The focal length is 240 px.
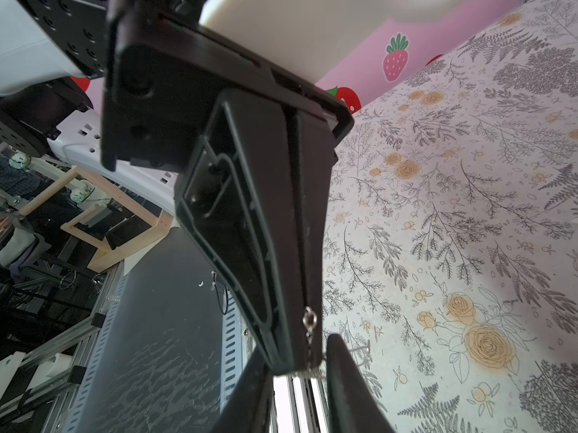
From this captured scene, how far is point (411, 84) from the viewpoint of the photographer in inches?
21.29

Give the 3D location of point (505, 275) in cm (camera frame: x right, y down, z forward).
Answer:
(24.5, 6.2, 26.4)

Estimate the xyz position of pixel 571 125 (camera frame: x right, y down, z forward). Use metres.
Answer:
(0.388, -0.116, 0.311)

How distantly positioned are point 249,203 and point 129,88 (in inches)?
1.90

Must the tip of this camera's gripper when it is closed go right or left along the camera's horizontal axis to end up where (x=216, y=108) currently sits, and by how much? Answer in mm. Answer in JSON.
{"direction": "left", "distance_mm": 28}

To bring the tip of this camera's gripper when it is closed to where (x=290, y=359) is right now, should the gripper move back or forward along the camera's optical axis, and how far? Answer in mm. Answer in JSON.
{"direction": "back", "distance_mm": 26}

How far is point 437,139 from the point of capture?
41.6cm

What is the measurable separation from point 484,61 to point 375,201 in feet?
1.186

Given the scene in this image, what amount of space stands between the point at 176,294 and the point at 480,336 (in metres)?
0.548

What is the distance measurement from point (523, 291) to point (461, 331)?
75 millimetres

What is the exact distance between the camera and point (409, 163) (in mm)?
421

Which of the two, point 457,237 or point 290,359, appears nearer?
point 290,359

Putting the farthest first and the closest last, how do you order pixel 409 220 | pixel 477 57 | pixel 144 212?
pixel 144 212, pixel 477 57, pixel 409 220

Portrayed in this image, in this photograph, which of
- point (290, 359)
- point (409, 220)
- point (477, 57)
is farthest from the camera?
point (477, 57)

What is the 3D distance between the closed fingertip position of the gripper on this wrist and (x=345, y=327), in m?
0.259

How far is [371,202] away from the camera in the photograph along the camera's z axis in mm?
417

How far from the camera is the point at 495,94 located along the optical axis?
40.4 centimetres

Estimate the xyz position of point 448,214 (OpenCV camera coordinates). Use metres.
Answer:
(0.228, -0.003, 0.335)

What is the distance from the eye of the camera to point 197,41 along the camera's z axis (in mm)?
74

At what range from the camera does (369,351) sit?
29.7cm

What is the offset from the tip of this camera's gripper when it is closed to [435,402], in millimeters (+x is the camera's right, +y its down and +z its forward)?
(145, 128, 146)

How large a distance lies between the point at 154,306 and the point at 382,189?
55.0 centimetres

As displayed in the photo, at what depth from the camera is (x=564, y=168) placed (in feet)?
0.945

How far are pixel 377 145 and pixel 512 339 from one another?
35.7 centimetres

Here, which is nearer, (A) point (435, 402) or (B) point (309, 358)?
(B) point (309, 358)

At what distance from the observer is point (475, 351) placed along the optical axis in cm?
24.6

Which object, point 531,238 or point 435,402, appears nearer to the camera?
point 435,402
